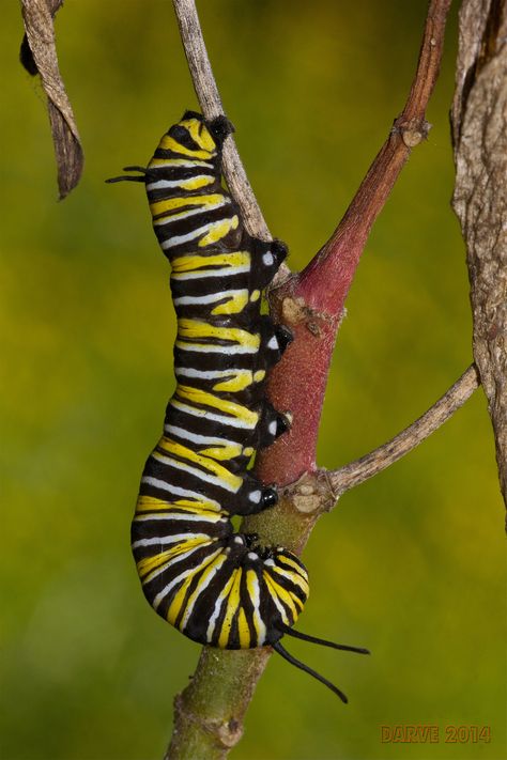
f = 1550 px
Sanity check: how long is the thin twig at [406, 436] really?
0.012 m.
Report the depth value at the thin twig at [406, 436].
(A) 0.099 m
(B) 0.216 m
(A) 0.099 m
